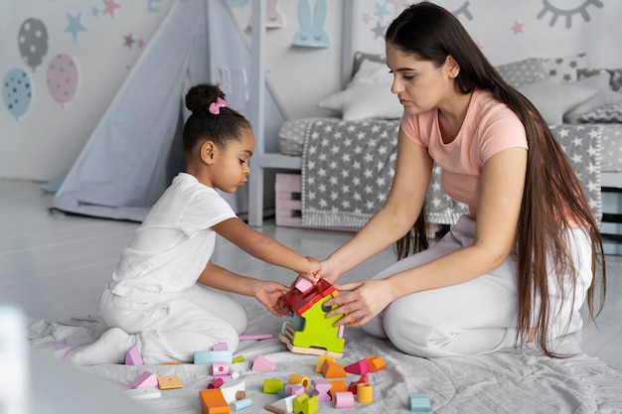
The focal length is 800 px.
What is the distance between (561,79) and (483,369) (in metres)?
2.12

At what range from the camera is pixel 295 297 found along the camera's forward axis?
1.68m

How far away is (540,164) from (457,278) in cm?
28

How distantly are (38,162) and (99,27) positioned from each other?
968 millimetres

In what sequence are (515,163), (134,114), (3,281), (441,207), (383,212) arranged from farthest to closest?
(134,114), (441,207), (3,281), (383,212), (515,163)

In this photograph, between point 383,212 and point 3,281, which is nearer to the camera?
point 383,212

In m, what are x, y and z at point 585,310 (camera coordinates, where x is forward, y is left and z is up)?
(2.12, -0.73, -0.27)

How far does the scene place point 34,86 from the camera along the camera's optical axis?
494 centimetres

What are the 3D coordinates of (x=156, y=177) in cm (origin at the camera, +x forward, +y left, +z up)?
(389, 75, 14)

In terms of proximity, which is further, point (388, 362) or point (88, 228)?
point (88, 228)

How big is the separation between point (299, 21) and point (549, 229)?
2686 millimetres

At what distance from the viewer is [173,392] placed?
1.45 meters

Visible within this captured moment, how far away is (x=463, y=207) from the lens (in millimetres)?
3004

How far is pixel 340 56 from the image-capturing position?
13.2 feet

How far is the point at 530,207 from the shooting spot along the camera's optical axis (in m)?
1.59

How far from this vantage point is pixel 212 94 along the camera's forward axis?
1713 mm

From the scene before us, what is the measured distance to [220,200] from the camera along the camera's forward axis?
164 cm

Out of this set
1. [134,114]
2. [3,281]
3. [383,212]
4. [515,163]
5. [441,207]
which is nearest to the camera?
[515,163]

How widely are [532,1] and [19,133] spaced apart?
3230 millimetres

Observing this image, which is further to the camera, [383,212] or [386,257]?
[386,257]

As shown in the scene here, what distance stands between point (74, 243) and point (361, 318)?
1.67 m

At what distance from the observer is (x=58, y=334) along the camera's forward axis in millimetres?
1787
